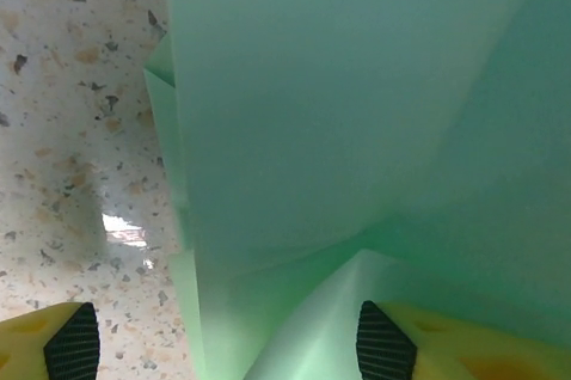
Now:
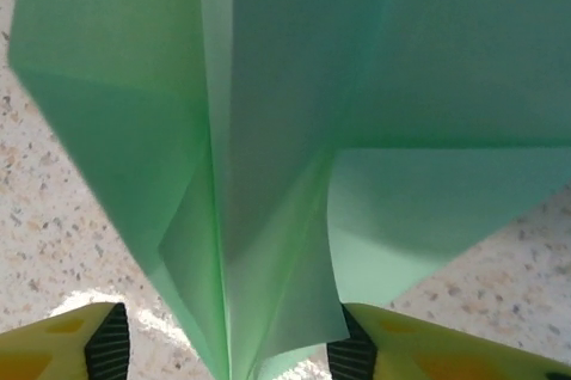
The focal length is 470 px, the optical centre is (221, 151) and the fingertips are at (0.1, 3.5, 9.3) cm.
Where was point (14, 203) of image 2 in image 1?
[55, 236]
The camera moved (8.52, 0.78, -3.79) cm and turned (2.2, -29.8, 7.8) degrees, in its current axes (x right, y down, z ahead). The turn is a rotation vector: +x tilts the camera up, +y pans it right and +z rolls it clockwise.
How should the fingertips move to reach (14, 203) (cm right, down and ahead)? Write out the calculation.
Same point in image 1: (55, 236)
Lens distortion: small
Corrected for the turn = (55, 236) rotated by (-2.2, 29.8, -7.8) degrees = (320, 256)
Disparity in x = 320 - 14 = 306 px
Pixels from centre = 320 - 221 = 99 px
Depth = (focal length × move right - pixels from centre × move ahead) / disparity = (470 × 8.52 - 99 × (-3.79)) / 306 = (4004.4 - (-375.21)) / 306 = 4379.61 / 306 = 14.3 cm
Right of the camera = (x - centre x) × depth / focal length = (14 - 221) × 14.3 / 470 = -6.3 cm
Down from the camera = (y - centre y) × depth / focal length = (203 - 151) × 14.3 / 470 = 1.6 cm
Offset = (right, down, depth) - fingertips = (-6.3, 1.6, 14.3) - (0.1, 3.5, 9.3) = (-6.4, -1.9, 5.0) cm
Would the fingertips close on that exact spot? no
